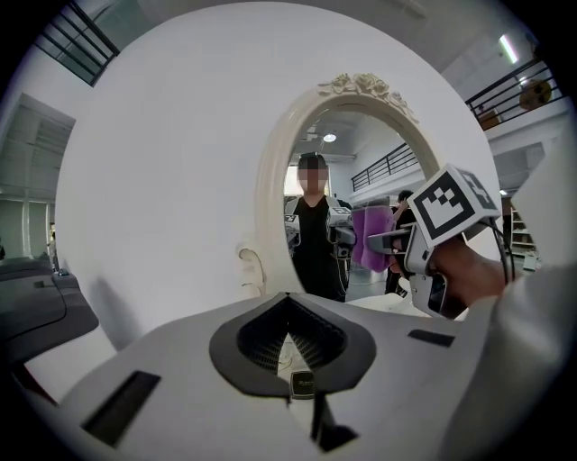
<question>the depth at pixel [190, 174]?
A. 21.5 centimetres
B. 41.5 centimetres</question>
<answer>A</answer>
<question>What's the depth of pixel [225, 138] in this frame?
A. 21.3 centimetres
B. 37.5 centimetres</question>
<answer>A</answer>
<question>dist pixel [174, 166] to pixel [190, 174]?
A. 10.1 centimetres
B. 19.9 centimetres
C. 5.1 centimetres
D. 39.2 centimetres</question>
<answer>C</answer>
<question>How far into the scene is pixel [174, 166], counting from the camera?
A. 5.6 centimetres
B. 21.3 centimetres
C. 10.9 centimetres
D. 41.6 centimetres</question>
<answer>B</answer>
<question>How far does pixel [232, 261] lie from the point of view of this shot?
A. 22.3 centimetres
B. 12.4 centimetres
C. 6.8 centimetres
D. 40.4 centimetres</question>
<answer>A</answer>
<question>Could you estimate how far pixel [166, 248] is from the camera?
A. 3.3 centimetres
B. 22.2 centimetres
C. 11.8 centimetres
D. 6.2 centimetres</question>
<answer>B</answer>
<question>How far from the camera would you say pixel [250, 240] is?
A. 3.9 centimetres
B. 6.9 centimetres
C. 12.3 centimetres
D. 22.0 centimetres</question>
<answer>D</answer>
